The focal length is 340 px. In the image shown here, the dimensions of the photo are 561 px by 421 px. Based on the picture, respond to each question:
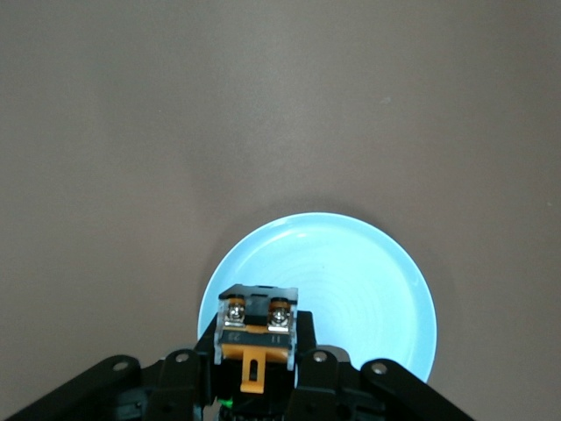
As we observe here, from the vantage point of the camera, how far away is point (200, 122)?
285 mm

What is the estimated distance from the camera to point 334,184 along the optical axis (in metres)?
0.287

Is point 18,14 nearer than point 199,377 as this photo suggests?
No

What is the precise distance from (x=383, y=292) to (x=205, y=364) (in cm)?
19.1

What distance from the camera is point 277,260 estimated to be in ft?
0.906

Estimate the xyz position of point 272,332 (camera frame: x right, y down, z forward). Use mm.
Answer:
(-4, 45, 130)

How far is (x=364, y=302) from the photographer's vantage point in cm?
27.7

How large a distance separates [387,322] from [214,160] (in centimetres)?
19.5

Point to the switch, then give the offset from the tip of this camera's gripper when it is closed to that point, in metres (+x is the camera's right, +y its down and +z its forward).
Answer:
(257, 332), offset (0.000, -0.017, -0.034)

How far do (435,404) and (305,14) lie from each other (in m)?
0.301

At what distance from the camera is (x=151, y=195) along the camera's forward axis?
0.924 feet

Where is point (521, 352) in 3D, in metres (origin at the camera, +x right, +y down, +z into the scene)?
(0.202, 0.117, 0.287)

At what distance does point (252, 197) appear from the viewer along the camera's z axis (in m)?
0.284

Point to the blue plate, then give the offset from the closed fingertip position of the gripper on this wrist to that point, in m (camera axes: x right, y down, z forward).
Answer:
(360,281), offset (0.074, -0.008, 0.113)

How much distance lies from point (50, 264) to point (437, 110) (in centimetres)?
35.1

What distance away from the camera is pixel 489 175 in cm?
29.1

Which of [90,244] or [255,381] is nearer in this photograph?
[255,381]

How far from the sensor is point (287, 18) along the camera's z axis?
0.953ft
